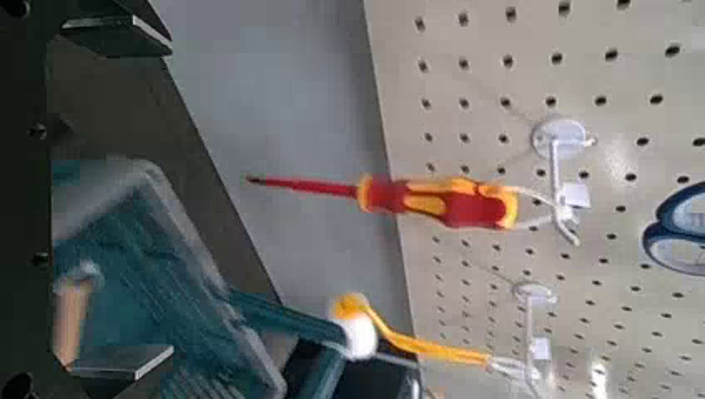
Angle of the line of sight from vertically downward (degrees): 46
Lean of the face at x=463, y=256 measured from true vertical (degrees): 88
